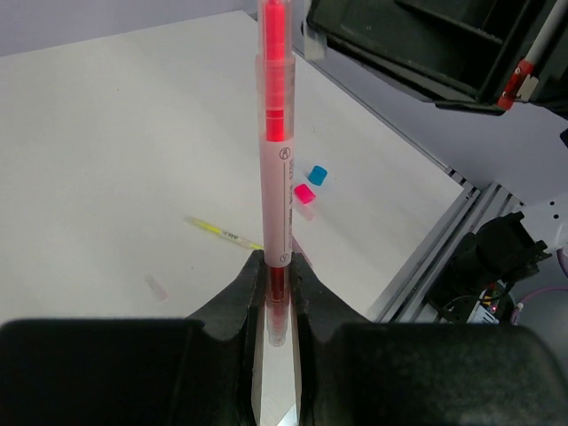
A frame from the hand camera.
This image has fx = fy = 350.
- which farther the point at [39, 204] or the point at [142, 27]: The point at [142, 27].
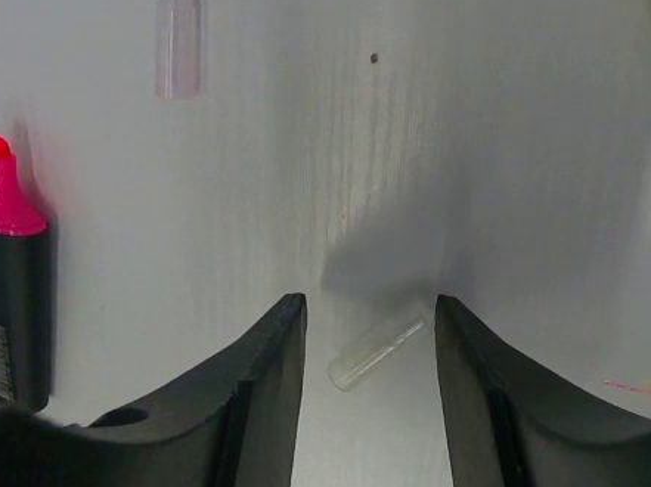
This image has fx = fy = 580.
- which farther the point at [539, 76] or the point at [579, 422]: The point at [539, 76].
